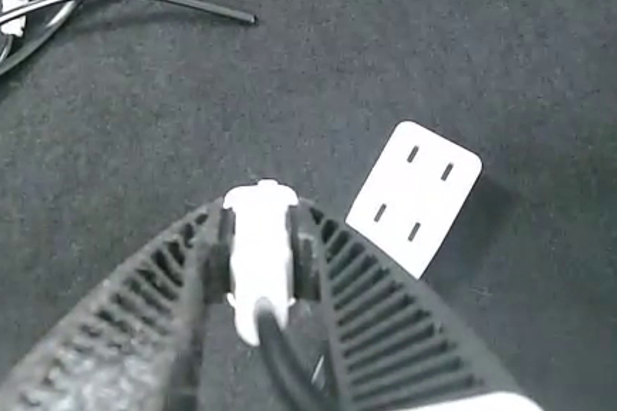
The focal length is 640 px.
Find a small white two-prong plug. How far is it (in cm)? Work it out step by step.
Pixel: (262, 256)
Edges: (229, 262), (292, 262)
Apparent size = 292 - 229 = 63 px
Actual size ≈ 1.2 cm
Depth = focal length × actual size / apparent size = 640 × 1.2 / 63 = 12.2 cm
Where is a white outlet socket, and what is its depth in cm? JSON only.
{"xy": [420, 192], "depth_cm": 19.8}
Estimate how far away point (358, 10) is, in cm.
24.7
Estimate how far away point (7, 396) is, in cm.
8.2
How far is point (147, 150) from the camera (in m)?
0.237
